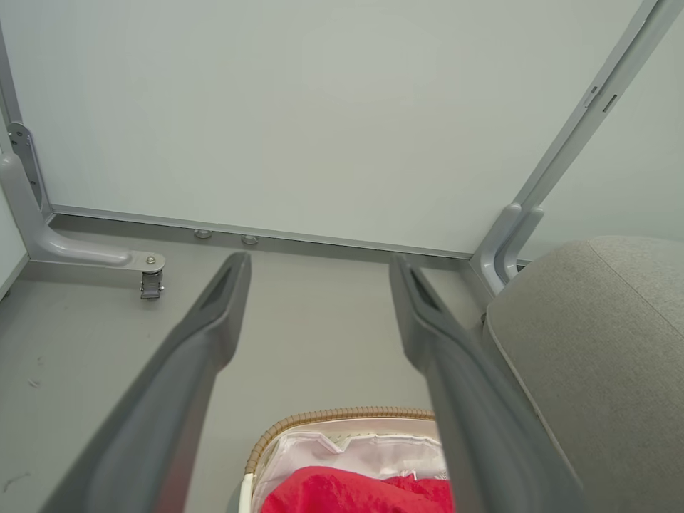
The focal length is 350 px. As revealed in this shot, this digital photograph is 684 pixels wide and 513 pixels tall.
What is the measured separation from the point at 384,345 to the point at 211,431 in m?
0.349

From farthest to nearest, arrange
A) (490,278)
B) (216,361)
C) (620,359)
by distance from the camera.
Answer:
(490,278)
(620,359)
(216,361)

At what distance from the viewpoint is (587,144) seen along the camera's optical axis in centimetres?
73.3

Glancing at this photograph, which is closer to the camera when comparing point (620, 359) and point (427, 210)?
point (620, 359)

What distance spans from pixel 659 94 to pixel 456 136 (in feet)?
1.333

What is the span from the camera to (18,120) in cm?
48.2

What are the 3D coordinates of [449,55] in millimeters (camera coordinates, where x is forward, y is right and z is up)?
(555, 171, 320)

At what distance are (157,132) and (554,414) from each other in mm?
742

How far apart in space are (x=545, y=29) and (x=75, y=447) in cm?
91.3

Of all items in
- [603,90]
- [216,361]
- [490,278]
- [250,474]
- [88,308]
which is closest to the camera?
[216,361]

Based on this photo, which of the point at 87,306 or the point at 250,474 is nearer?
the point at 250,474

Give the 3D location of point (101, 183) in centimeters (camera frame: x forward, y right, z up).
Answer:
(58.3, -43.3, 13.2)

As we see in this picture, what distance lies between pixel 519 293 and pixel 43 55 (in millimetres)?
814

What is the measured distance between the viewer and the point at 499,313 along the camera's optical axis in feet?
2.089

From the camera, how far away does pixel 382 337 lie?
0.709m

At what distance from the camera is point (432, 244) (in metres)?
0.845

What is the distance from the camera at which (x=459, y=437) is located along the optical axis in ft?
0.218

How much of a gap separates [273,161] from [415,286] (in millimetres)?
576

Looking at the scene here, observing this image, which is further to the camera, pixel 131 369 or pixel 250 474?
pixel 131 369

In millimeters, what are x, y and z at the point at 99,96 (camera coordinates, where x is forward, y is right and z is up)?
(489, -373, 247)

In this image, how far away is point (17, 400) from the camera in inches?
16.91

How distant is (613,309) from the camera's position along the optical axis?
1.556 feet

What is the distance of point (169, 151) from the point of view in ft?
1.871
